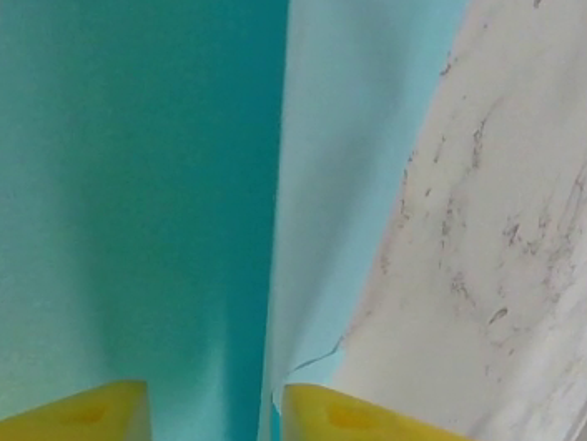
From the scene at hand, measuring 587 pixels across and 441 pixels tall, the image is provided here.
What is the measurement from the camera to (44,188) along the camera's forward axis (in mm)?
77

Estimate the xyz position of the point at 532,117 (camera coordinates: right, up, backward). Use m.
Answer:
(0.067, 0.029, -0.192)

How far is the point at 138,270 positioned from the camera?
95 mm

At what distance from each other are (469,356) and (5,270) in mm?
202

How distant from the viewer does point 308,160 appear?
0.115 meters

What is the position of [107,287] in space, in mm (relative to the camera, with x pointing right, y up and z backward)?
(-27, -10, -92)

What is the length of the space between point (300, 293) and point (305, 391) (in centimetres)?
4.7

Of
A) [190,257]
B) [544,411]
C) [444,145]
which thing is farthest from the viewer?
[544,411]

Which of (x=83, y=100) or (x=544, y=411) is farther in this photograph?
(x=544, y=411)

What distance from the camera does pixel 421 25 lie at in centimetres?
12.6

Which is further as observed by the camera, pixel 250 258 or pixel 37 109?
pixel 250 258

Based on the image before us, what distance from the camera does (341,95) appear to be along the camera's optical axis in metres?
0.115

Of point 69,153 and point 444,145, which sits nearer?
point 69,153

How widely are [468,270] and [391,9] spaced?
110 millimetres

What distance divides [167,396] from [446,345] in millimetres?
131

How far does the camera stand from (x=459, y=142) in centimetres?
16.2

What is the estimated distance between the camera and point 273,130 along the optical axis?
0.344 ft

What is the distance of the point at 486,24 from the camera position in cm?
14.7

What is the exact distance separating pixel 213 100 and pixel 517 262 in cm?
17.8

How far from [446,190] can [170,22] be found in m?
0.105

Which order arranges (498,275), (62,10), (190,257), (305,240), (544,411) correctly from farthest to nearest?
(544,411)
(498,275)
(305,240)
(190,257)
(62,10)

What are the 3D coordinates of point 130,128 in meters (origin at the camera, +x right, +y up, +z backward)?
(-0.021, 0.012, -0.083)

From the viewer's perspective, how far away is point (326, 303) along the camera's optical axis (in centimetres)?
14.4
